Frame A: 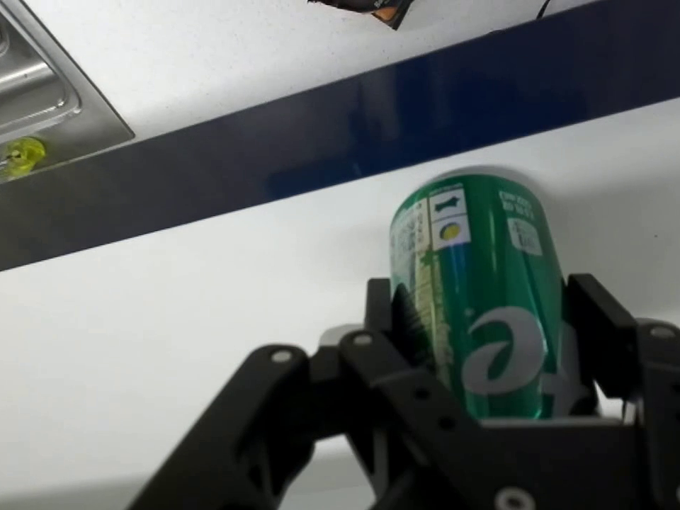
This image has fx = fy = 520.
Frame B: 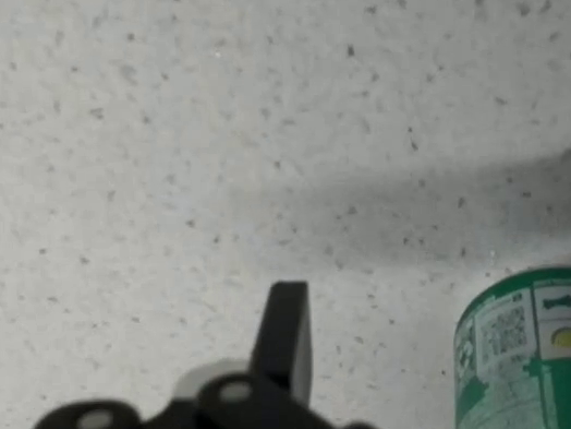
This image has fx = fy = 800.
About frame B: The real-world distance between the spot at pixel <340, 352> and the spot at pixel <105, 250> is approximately 75 mm.
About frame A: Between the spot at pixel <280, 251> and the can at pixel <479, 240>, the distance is 91 mm.
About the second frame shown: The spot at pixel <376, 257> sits 215 mm from the camera.
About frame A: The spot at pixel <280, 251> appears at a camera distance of 211 mm.
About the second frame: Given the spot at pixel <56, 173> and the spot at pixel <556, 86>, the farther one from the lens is the spot at pixel <56, 173>.
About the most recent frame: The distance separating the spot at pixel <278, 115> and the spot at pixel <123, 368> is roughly 111 mm.
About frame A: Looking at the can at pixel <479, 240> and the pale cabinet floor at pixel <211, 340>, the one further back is the pale cabinet floor.
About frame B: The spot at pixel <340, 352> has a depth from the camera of 241 mm.
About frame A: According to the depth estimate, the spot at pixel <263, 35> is 823 mm from the camera.
